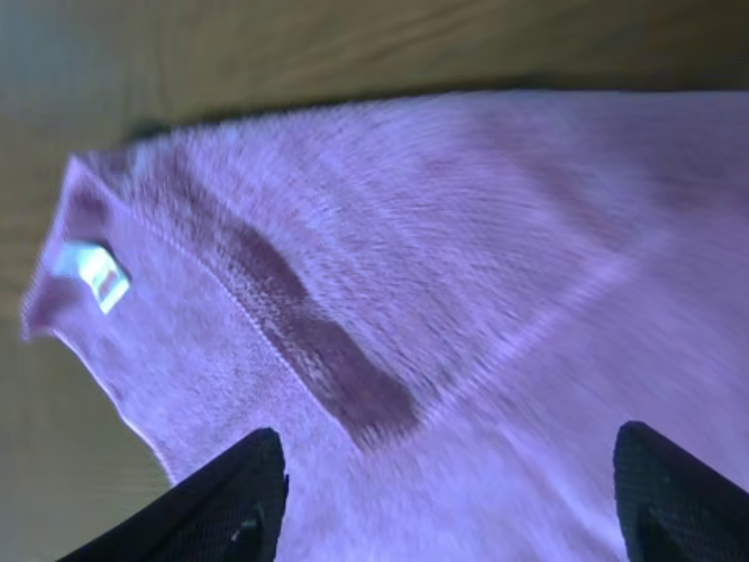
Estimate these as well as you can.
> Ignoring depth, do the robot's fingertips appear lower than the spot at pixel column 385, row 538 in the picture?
no
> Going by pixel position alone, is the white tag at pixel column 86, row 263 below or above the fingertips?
above
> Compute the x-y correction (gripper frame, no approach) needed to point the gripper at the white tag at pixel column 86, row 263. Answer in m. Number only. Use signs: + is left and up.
(+0.176, -0.025)
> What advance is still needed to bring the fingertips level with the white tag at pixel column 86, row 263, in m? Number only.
0.156
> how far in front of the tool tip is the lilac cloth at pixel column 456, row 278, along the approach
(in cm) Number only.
9.6
